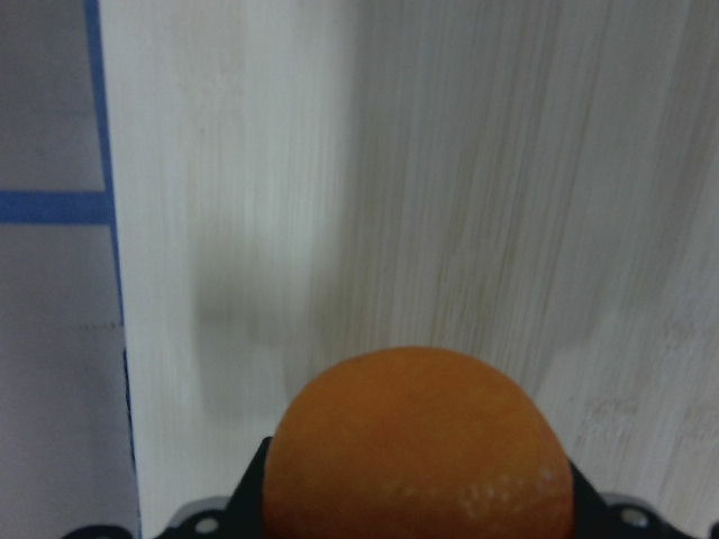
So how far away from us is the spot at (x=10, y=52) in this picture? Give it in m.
around 0.138 m

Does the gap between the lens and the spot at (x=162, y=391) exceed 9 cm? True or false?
true

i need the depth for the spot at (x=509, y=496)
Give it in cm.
around 9.9 cm

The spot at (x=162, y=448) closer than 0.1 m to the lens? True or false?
false

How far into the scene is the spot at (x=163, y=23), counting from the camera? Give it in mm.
around 129 mm

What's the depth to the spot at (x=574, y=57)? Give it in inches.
around 5.5 in

